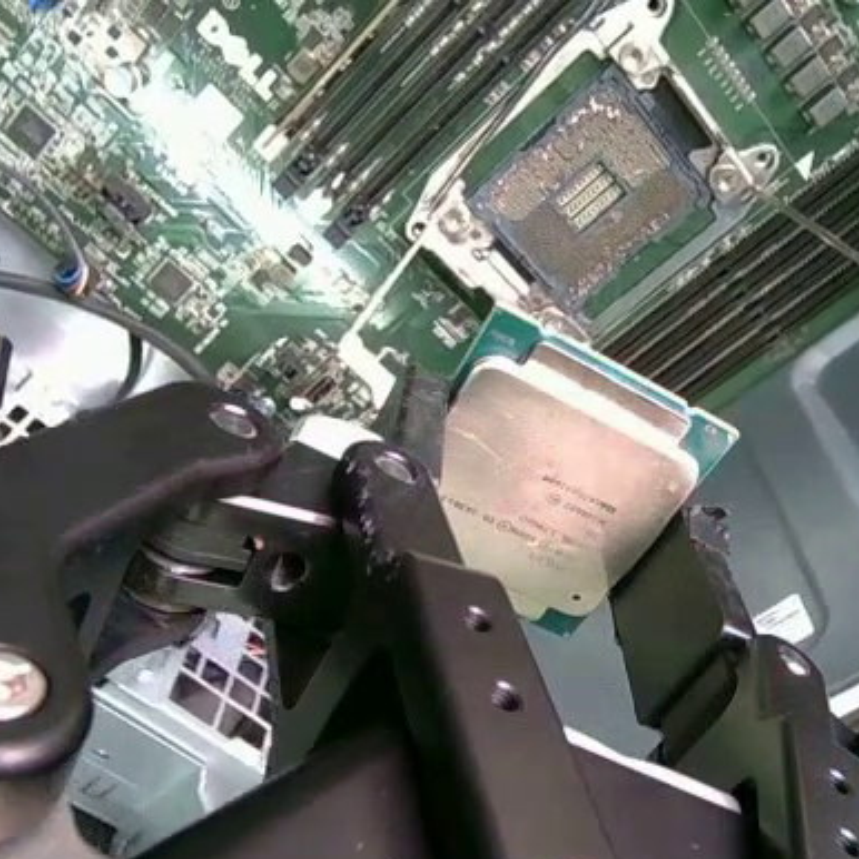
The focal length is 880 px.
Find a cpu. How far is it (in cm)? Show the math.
Pixel: (564, 495)
Edge pixels: (445, 420), (657, 538)
Span in the image = √((657 − 445)² + (538 − 420)²) = 243 px
Physical span ≈ 4.2 cm
Depth = focal length × physical span / span in the image = 880 × 4.2 / 243 = 15.2 cm
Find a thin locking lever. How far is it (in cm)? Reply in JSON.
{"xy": [808, 228], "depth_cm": 28.0}
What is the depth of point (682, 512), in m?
0.148
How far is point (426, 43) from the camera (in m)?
0.250
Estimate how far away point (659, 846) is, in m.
0.083
